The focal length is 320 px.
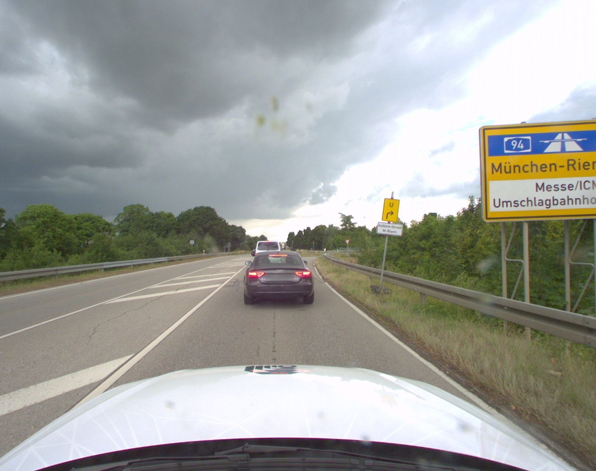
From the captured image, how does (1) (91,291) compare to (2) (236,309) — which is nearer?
(2) (236,309)

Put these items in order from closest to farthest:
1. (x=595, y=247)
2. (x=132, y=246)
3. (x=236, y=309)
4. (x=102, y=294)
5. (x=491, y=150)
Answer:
1. (x=491, y=150)
2. (x=236, y=309)
3. (x=102, y=294)
4. (x=595, y=247)
5. (x=132, y=246)

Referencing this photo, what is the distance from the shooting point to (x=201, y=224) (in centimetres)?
7468

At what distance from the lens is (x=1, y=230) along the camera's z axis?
113 feet

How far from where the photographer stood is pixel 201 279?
14.8m

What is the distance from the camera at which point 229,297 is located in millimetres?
9400

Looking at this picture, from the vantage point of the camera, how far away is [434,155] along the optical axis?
5.65 m

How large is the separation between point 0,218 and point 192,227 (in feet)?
146

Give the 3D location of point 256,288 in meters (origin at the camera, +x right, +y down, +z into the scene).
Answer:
(-1.03, 1.25, 7.48)

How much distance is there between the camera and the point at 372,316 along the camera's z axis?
6.85m

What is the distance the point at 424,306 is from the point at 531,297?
6.72 feet

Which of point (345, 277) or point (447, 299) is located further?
point (345, 277)

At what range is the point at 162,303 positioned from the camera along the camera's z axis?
27.6 feet

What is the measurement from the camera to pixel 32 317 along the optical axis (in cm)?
655

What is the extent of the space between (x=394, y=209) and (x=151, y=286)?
30.7 ft

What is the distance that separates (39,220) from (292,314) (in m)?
50.9

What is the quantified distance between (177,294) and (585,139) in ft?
32.5

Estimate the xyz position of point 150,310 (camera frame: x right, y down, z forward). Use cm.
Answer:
(-359, 178, 726)

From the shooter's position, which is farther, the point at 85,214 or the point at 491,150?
the point at 85,214

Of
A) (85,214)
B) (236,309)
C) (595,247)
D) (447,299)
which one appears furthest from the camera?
(85,214)

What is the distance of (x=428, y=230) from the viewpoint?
30.4 m

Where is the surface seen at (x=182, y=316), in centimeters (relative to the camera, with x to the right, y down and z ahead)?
(-252, 173, 658)

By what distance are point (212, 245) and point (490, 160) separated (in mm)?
60283
